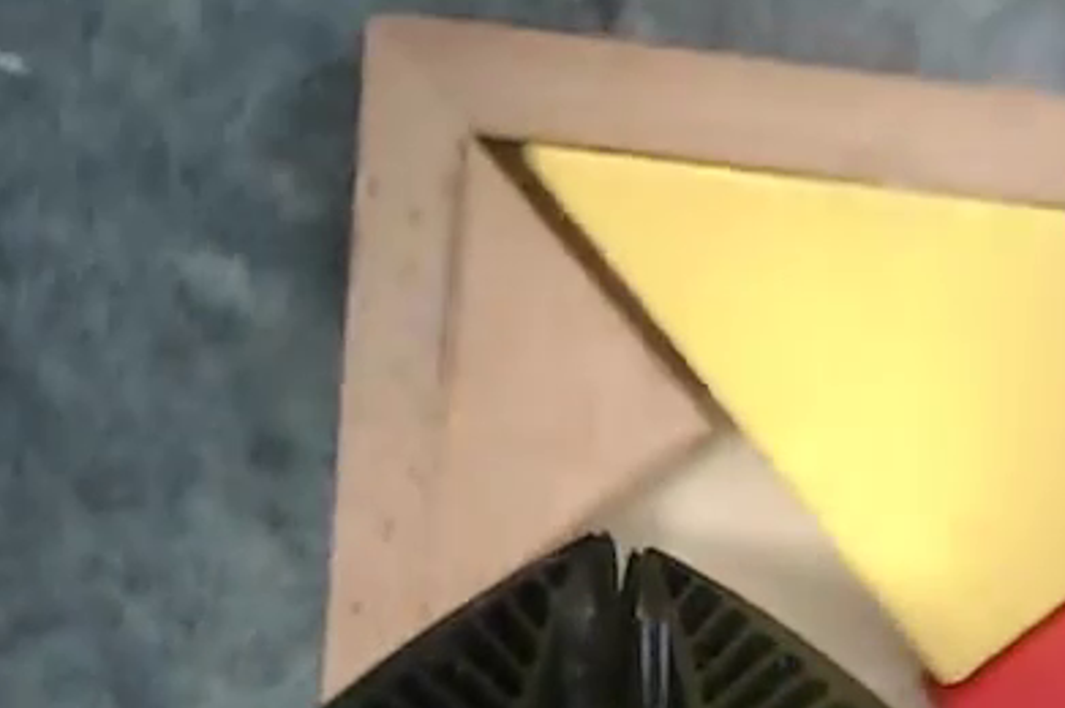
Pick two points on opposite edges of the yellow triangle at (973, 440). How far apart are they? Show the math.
True span ≈ 5.1 cm
Endpoints: (944, 679), (1003, 206)
Span in the image = √((1003 − 944)² + (679 − 206)²) = 477 px
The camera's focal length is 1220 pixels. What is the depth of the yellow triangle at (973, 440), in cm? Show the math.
Depth = focal length × true span / span in the image = 1220 × 5.1 / 477 = 13.0 cm
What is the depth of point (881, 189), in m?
0.122
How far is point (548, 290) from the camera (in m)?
0.122
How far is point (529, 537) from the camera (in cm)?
12.7
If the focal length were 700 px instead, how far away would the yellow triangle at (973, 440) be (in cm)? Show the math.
Depth = focal length × true span / span in the image = 700 × 5.1 / 477 = 7.5 cm
